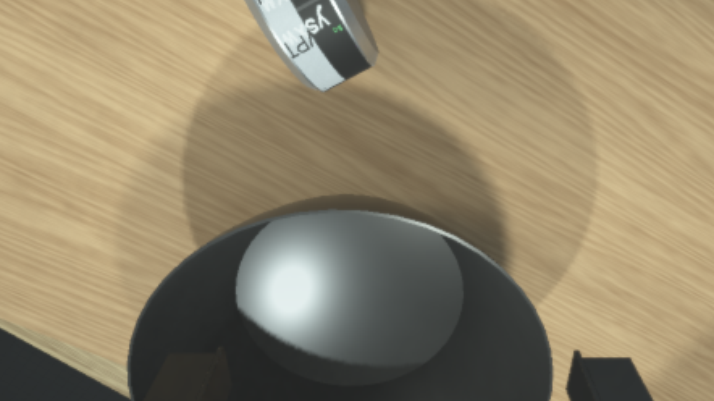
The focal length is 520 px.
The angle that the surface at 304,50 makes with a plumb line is 63 deg.
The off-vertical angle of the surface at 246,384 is 22 deg.
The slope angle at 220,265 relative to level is 68 deg.
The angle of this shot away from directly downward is 24 deg.
